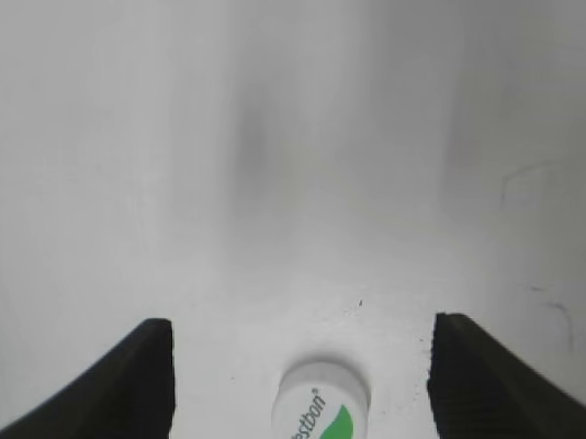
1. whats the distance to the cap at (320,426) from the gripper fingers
roughly 0.065 m
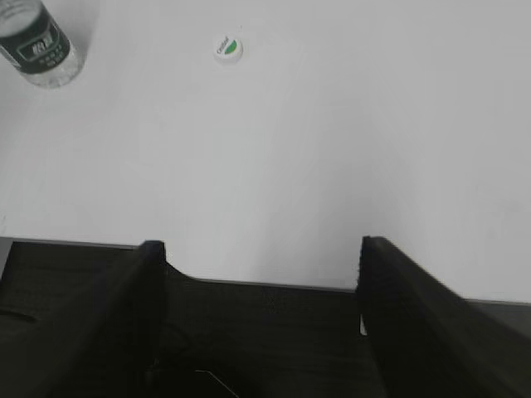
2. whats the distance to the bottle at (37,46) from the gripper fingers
roughly 0.370 m
